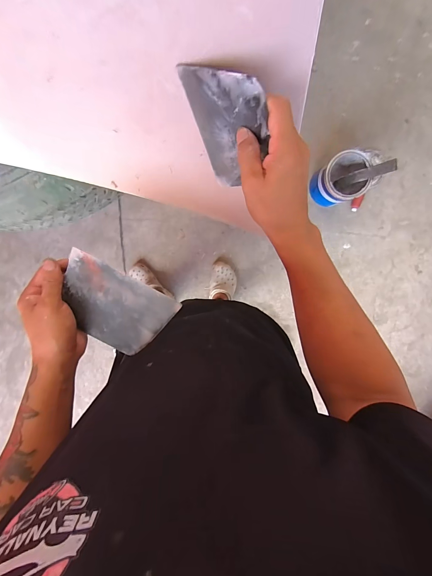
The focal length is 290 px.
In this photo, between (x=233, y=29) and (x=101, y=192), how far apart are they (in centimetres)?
34.3

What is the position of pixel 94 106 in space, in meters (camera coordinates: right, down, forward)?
(-0.136, -0.204, 0.322)

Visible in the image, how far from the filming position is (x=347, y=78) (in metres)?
1.105

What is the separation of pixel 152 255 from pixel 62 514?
44.45 inches

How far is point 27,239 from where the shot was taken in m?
1.316

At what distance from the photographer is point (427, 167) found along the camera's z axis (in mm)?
1190

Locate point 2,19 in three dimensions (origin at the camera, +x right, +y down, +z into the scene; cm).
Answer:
(-19.5, -24.5, 26.1)

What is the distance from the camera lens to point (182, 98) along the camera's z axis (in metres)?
0.304

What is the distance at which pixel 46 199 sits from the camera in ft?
1.485

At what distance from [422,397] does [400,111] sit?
121.8 centimetres

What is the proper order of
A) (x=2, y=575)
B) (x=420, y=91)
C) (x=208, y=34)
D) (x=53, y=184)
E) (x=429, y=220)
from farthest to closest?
(x=429, y=220)
(x=420, y=91)
(x=53, y=184)
(x=208, y=34)
(x=2, y=575)

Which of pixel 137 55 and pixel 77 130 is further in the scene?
pixel 77 130

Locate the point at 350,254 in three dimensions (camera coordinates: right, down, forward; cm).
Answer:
(59.9, -15.0, 127.6)

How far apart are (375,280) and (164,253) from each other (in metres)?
0.941

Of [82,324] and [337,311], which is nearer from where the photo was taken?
[337,311]

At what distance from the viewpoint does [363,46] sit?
114.3cm

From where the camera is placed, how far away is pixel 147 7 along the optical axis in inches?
9.55

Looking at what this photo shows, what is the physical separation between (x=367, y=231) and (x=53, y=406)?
128.6 cm

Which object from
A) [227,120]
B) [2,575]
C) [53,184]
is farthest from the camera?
[53,184]

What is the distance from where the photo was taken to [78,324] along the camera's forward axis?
363 millimetres

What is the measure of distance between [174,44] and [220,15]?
0.047 metres

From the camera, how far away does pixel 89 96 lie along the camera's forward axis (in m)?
0.313

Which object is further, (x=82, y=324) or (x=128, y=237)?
(x=128, y=237)
